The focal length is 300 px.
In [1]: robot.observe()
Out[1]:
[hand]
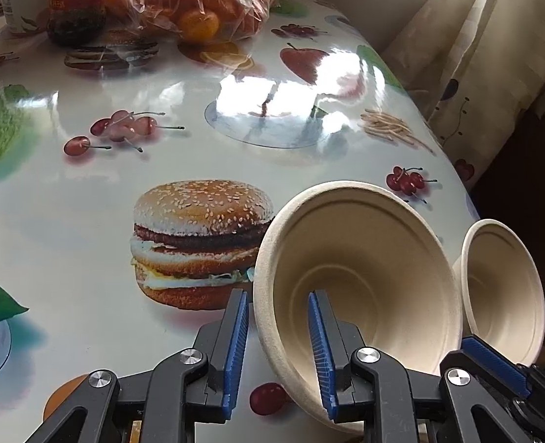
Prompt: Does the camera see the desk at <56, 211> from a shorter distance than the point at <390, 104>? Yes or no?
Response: Yes.

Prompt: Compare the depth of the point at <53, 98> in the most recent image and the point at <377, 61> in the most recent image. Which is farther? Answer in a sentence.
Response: Of the point at <53, 98> in the most recent image and the point at <377, 61> in the most recent image, the one sitting further away is the point at <377, 61> in the most recent image.

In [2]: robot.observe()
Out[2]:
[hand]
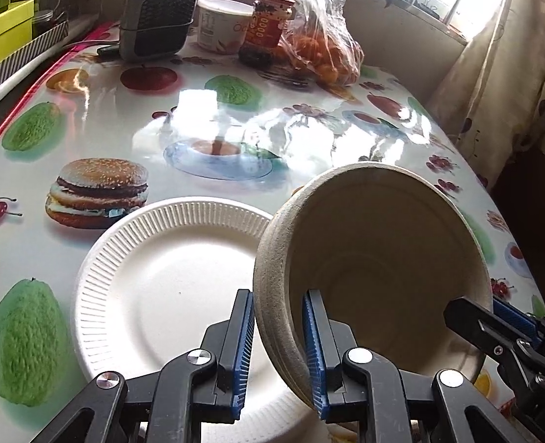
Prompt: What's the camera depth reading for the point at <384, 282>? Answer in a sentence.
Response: The point at <384, 282> has a depth from the camera of 17.4 centimeters.

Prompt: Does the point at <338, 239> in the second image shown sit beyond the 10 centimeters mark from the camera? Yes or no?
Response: Yes.

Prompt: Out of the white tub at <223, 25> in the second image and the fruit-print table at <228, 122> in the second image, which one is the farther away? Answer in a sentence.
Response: Between the fruit-print table at <228, 122> in the second image and the white tub at <223, 25> in the second image, the one that lies farther from the camera is the white tub.

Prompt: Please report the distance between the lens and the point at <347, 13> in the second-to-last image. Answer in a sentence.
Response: From the lens, the point at <347, 13> in the second-to-last image is about 49.3 centimeters away.

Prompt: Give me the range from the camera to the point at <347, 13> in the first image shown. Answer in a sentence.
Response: Measured from the camera, the point at <347, 13> in the first image shown is 49.3 centimeters away.

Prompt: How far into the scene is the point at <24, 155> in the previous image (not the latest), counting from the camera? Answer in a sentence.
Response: The distance between the lens and the point at <24, 155> in the previous image (not the latest) is 15.0 centimeters.

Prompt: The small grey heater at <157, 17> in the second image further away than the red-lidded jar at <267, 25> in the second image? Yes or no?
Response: No.

